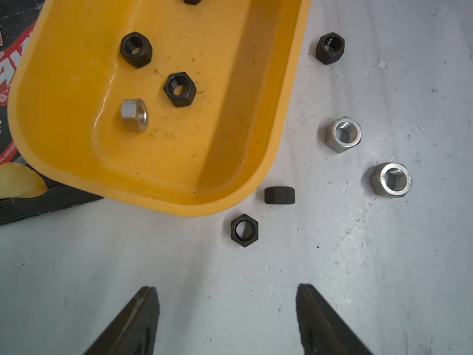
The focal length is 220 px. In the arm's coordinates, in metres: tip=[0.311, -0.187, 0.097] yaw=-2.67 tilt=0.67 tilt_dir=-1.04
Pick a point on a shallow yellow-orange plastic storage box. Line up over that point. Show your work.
Shallow yellow-orange plastic storage box: at (188, 167)
Where the gripper would land: (222, 257)
Offset right in the picture ≈ -0.027 m
Offset up in the picture ≈ 0.066 m
Picture right, in the arm's axes = (cos(yaw), sin(yaw)) = (cos(-2.67), sin(-2.67)) = (-0.891, -0.454)
Picture up, in the arm's axes = (-sin(yaw), cos(yaw)) = (0.454, -0.891)
Move = offset right × picture right + offset up × picture up = -0.027 × (-0.891, -0.454) + 0.066 × (0.454, -0.891) = (0.054, -0.047) m
Target = tip + move = (0.311, -0.187) + (0.054, -0.047) = (0.365, -0.234) m
Length of the move = √(0.054² + (-0.047)²) = 0.072 m
Lined up before the move (within 0.02 m)? 0.072 ≥ 0.02, so no
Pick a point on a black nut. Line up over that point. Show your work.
Black nut: at (135, 44)
Where the gripper would land: (222, 257)
Offset right in the picture ≈ -0.075 m
Offset up in the picture ≈ 0.166 m
Picture right, in the arm's axes = (cos(yaw), sin(yaw)) = (cos(-2.67), sin(-2.67)) = (-0.891, -0.454)
Picture up, in the arm's axes = (-sin(yaw), cos(yaw)) = (0.454, -0.891)
Move = offset right × picture right + offset up × picture up = -0.075 × (-0.891, -0.454) + 0.166 × (0.454, -0.891) = (0.142, -0.114) m
Target = tip + move = (0.311, -0.187) + (0.142, -0.114) = (0.453, -0.301) m
Length of the move = √(0.142² + (-0.114)²) = 0.182 m
Lined up before the move (within 0.02 m)? 0.182 ≥ 0.02, so no
